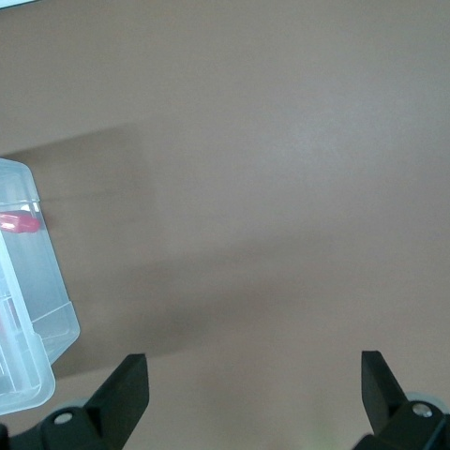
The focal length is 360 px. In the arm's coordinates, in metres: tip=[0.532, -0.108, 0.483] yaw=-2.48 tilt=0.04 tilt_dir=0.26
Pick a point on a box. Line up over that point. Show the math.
Box: at (27, 325)
Spot straight below the gripper: (279, 232)
Error right in the picture ≈ -0.300 m
Error up in the picture ≈ -0.082 m
Picture right, in the arm's axes = (cos(yaw), sin(yaw)) = (cos(-2.48), sin(-2.48)) = (-0.789, -0.614)
Picture up, in the arm's axes = (-sin(yaw), cos(yaw)) = (0.614, -0.789)
Move = error right × picture right + error up × picture up = -0.300 × (-0.789, -0.614) + (-0.082) × (0.614, -0.789) = (0.186, 0.249) m
Goal = tip + move = (0.532, -0.108) + (0.186, 0.249) = (0.718, 0.141) m
Distance to move = √(0.186² + 0.249²) = 0.311 m
Lined up to begin with (within 0.02 m)? 0.311 ≥ 0.02, so no
